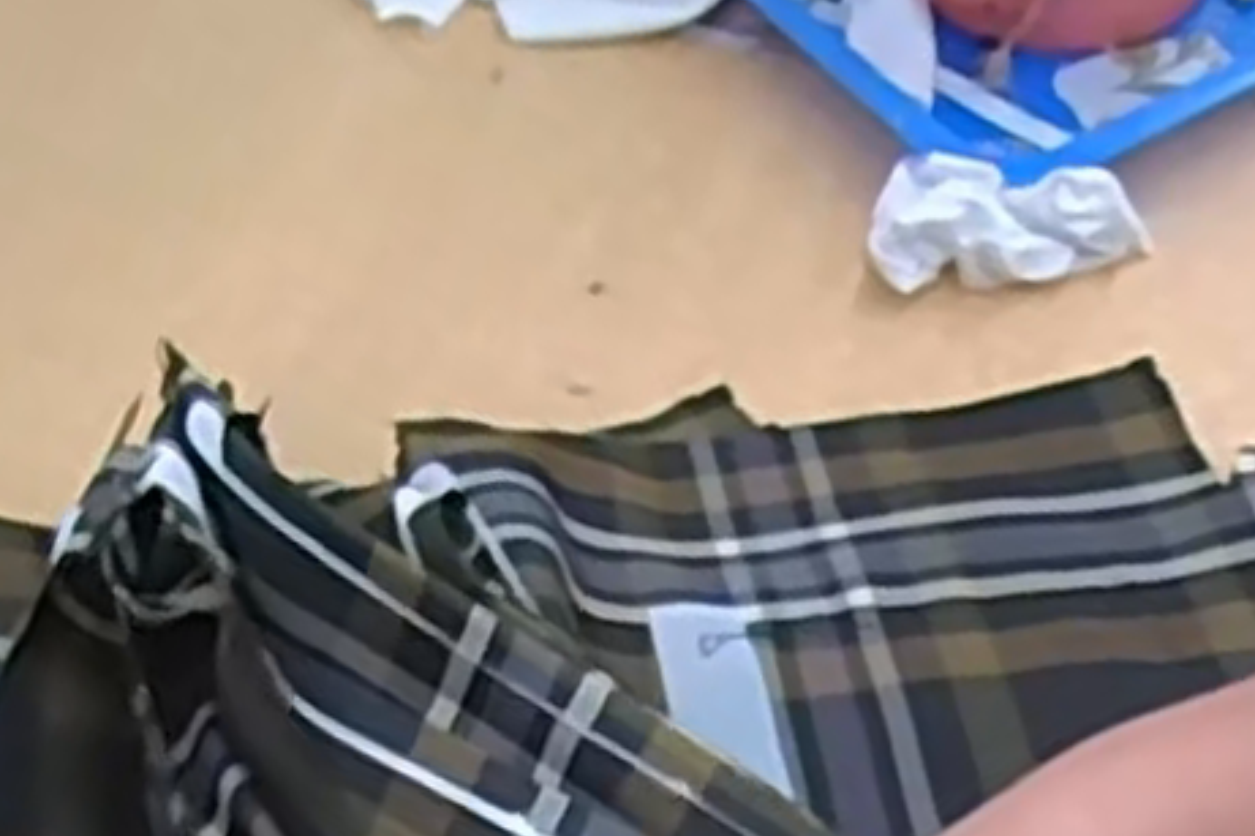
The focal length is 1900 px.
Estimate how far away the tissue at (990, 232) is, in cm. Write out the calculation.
Endpoints: (865, 244), (1146, 230)
True size ≈ 8.5 cm
Apparent size = √((1146 − 865)² + (244 − 230)²) = 281 px
Distance = focal length × true size / apparent size = 1900 × 8.5 / 281 = 57.5 cm
